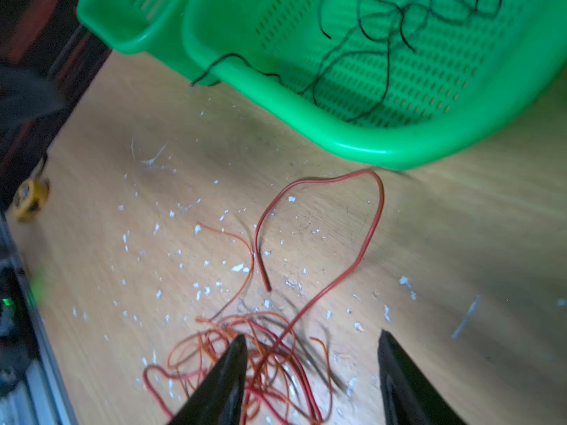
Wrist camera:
<question>What is the distance between the camera and point (326,15) (cm)? Leave out the unit.</question>
<answer>26.2</answer>
<question>Out of point (59,392) and point (64,129), which is closer in?</question>
<answer>point (59,392)</answer>
<question>Please compare point (293,366) and point (497,101) and say which is nearer to the camera.</question>
<answer>point (497,101)</answer>
<question>What's nearer the camera in this picture, point (178,165) or point (294,38)?</question>
<answer>point (294,38)</answer>
